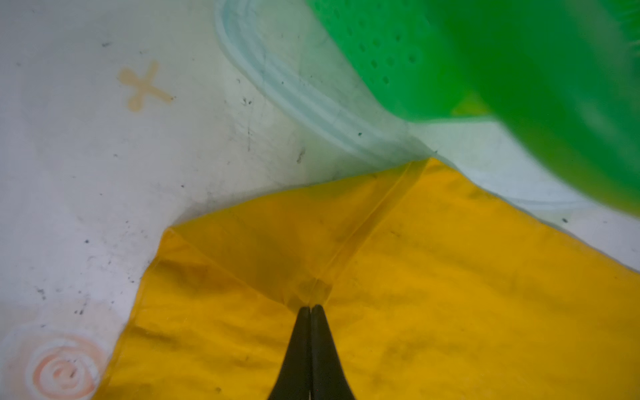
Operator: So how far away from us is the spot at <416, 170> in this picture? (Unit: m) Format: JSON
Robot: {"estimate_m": 0.118}
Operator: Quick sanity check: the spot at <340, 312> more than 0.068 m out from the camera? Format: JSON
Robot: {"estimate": true}
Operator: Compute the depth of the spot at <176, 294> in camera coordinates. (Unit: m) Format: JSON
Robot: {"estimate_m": 0.109}
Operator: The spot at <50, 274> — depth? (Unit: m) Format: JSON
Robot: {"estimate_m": 0.103}
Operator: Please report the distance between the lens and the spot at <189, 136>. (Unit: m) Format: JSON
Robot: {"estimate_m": 0.109}
